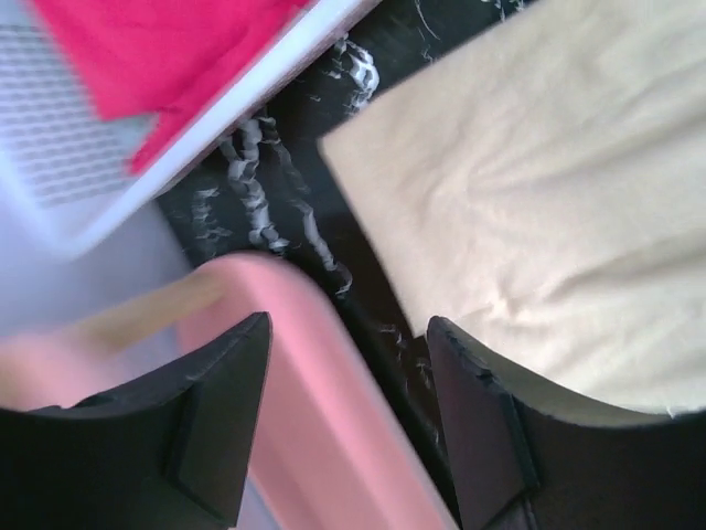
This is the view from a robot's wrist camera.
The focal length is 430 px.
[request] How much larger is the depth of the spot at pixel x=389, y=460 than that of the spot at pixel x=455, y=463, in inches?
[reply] Roughly 9.2 inches.
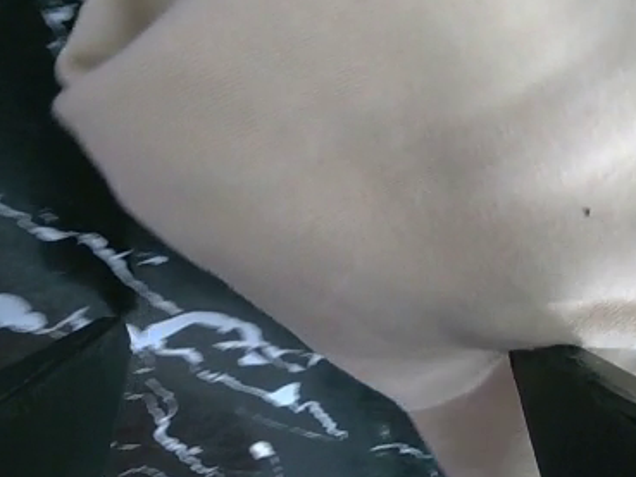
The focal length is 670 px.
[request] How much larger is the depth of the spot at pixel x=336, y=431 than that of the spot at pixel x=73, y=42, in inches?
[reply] Roughly 3.1 inches.
